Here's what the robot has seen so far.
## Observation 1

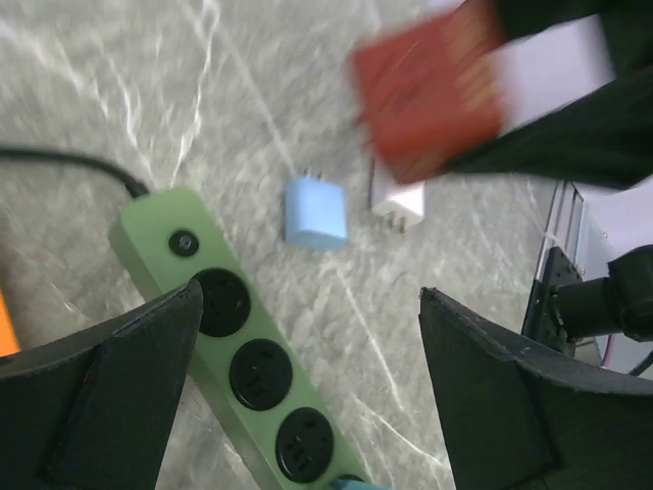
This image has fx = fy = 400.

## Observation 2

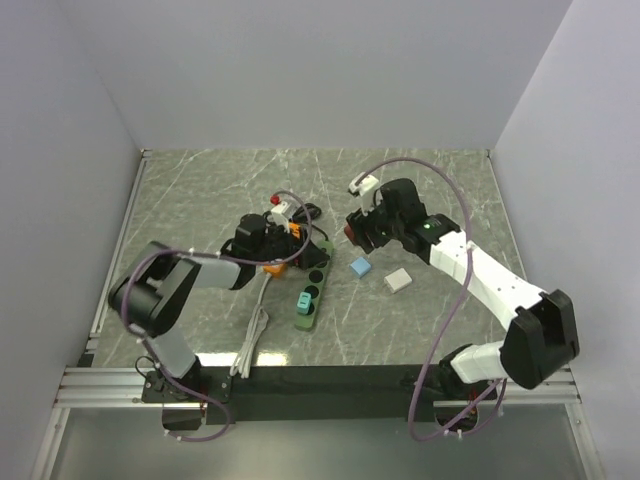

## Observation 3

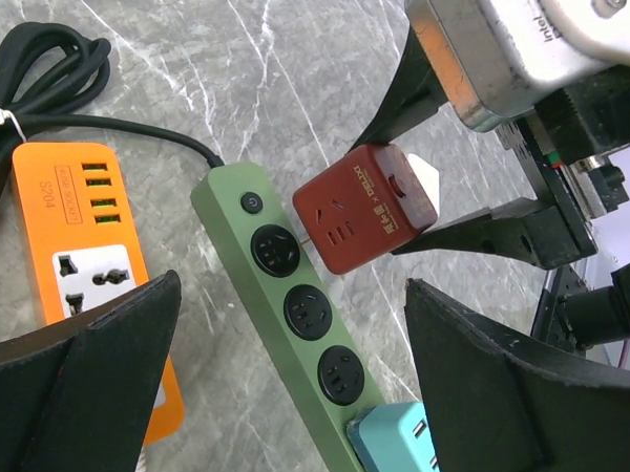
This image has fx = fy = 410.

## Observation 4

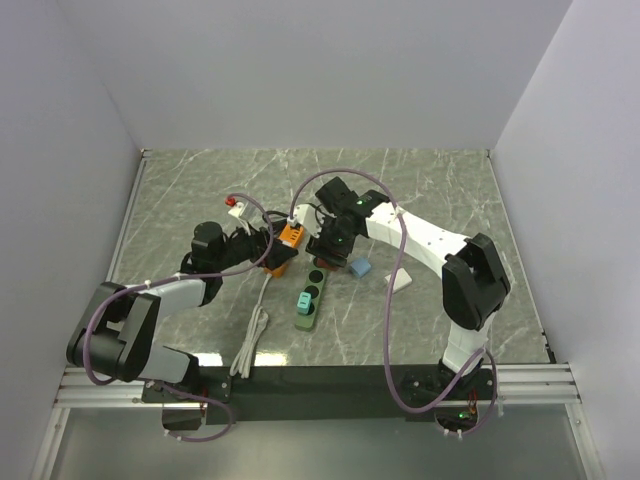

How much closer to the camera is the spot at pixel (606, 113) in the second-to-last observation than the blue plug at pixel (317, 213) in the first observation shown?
18.9 cm
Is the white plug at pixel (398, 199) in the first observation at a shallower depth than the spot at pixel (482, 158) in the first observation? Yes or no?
no
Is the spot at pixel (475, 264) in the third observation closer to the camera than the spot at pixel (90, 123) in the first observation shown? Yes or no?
no
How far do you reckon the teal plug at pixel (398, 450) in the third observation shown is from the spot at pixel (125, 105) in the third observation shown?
approximately 27.5 cm
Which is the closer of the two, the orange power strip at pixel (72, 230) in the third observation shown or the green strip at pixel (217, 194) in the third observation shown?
the orange power strip
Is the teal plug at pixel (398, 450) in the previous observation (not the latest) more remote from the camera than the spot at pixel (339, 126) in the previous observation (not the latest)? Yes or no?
no
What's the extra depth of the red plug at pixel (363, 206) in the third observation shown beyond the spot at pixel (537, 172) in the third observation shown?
approximately 7.5 cm
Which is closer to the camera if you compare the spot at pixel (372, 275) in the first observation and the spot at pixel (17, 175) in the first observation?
the spot at pixel (17, 175) in the first observation
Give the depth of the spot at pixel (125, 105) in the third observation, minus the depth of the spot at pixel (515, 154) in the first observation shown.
11.9 cm
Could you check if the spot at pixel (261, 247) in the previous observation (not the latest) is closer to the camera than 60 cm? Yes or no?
yes
